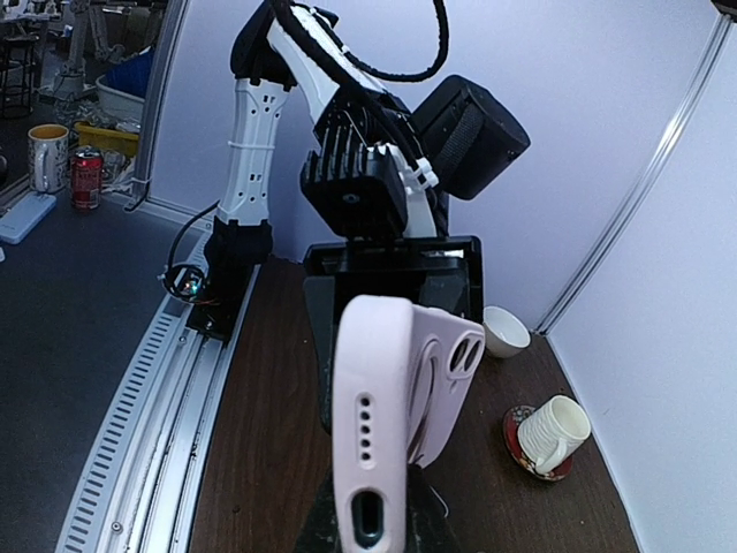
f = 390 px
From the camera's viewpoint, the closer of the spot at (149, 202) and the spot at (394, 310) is the spot at (394, 310).
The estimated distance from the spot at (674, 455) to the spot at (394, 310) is 75.9 cm.
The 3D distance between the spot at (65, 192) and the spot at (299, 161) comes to 49.4 cm.
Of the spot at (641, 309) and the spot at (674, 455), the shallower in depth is the spot at (674, 455).
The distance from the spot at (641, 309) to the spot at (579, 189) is 29.4 cm.
